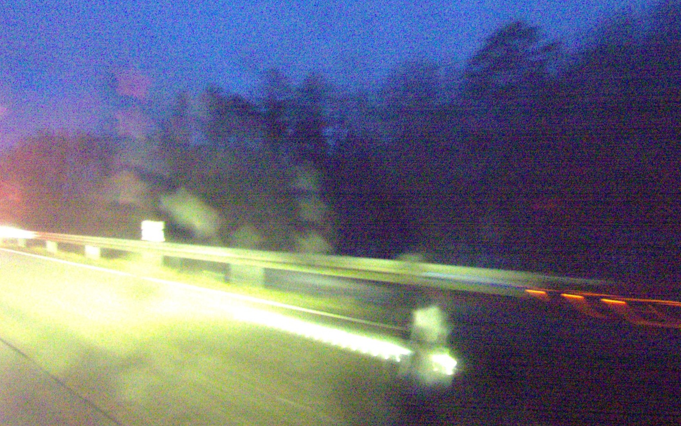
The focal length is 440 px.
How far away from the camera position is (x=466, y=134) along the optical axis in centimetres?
4260

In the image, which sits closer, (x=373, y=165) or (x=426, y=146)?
(x=426, y=146)

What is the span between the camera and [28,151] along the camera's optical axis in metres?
77.6

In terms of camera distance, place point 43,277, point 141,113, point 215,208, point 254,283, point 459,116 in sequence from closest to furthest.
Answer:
point 43,277, point 254,283, point 459,116, point 141,113, point 215,208

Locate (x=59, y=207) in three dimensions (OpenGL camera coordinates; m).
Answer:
(-48.03, 0.87, -75.78)

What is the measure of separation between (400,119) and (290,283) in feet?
57.9

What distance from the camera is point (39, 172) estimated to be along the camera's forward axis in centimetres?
7216

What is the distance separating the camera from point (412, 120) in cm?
3677

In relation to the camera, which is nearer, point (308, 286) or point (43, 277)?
point (43, 277)

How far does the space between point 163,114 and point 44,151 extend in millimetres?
42082

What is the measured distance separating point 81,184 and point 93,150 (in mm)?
6290

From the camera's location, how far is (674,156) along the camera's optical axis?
30916mm

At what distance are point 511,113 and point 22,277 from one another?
3335 cm

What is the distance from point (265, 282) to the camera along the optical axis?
31996mm

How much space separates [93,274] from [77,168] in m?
77.1

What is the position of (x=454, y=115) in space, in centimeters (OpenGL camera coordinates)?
(1013, 841, -3936)

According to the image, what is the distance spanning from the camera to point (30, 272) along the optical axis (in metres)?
11.3

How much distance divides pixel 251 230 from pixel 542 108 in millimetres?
32653

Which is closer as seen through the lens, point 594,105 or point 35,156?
point 594,105

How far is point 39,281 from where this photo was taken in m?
9.73

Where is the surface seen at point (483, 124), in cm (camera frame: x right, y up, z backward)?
(1388, 828, -4292)

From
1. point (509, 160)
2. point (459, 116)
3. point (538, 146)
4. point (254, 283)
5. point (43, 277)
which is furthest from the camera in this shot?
point (459, 116)

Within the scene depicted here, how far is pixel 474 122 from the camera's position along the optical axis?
4224 cm
